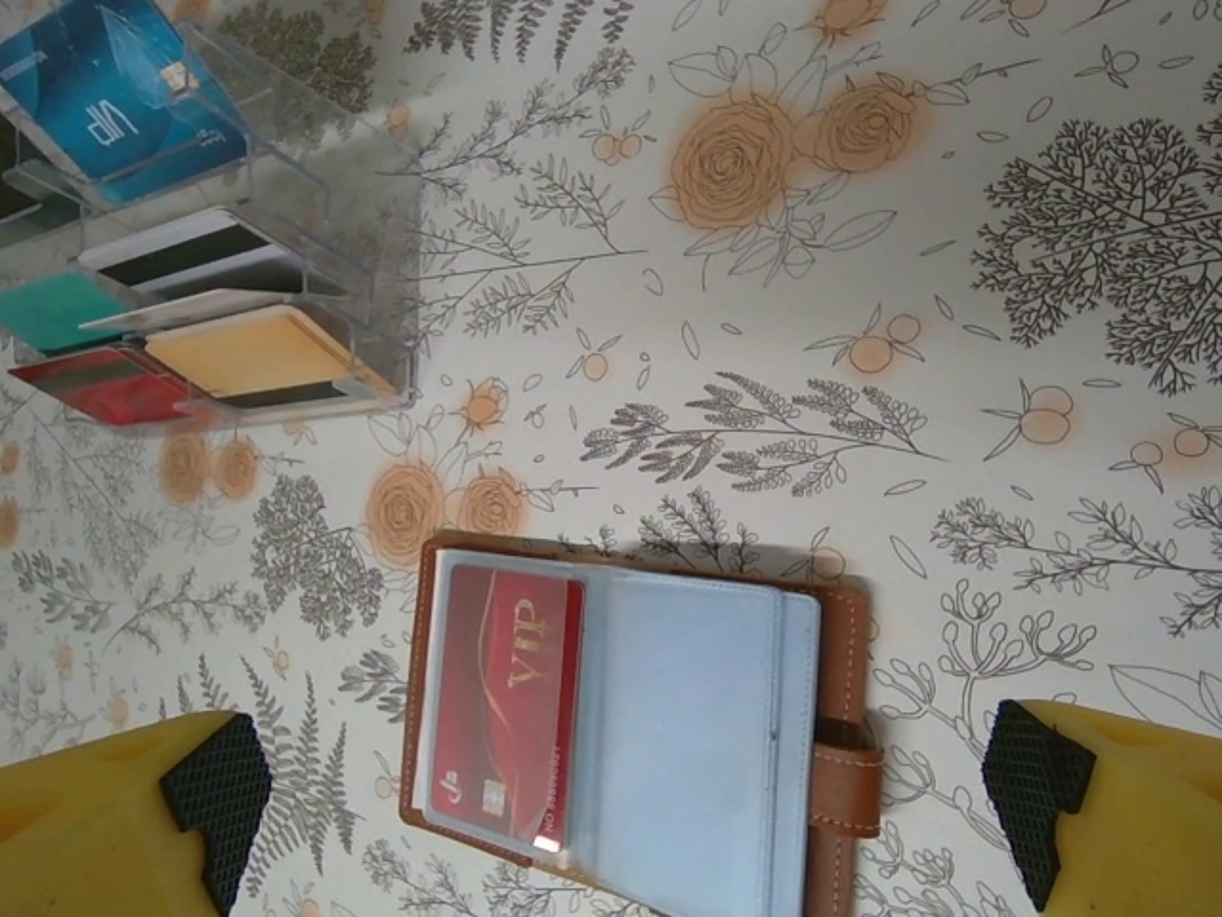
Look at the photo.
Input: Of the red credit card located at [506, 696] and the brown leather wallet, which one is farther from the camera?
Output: red credit card
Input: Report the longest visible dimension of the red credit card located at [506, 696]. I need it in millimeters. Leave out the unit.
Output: 85
